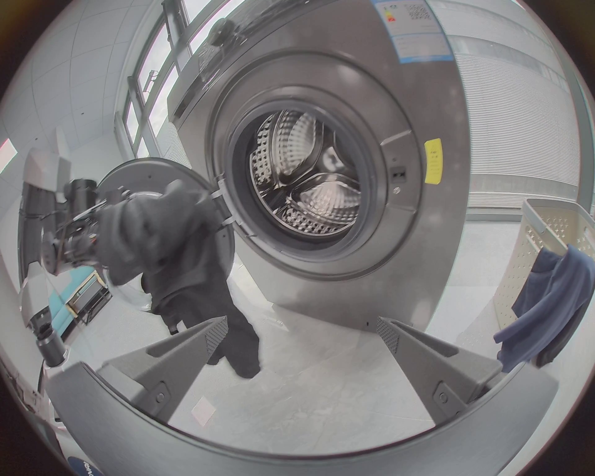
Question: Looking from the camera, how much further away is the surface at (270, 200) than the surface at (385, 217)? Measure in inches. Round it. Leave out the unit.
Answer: 13

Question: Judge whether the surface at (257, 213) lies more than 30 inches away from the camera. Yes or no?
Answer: No

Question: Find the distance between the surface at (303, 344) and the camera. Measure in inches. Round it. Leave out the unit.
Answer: 19

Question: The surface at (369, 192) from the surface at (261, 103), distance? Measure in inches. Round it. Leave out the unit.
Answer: 9

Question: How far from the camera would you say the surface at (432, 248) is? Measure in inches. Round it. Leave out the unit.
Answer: 8

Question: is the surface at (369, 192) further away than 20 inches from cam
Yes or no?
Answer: No

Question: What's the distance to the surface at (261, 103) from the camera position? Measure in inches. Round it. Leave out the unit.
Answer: 8

